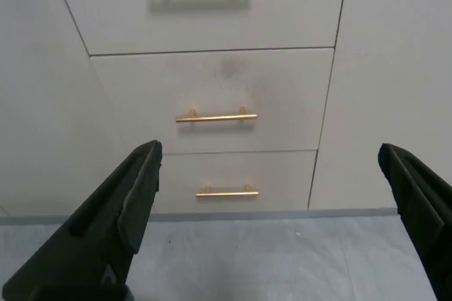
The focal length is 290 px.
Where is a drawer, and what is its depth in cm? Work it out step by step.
Pixel: (271, 82)
Edge pixels: (111, 105), (325, 98)
Size in pixels = √((325 - 111)² + (105 - 98)²) = 214 px
Physical size ≈ 40.1 cm
Depth = focal length × physical size / size in pixels = 290 × 40.1 / 214 = 54.3 cm
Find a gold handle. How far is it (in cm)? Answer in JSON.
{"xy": [244, 115], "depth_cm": 54.4}
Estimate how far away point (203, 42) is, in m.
0.468
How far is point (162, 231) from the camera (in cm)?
83.6
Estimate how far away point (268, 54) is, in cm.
48.5
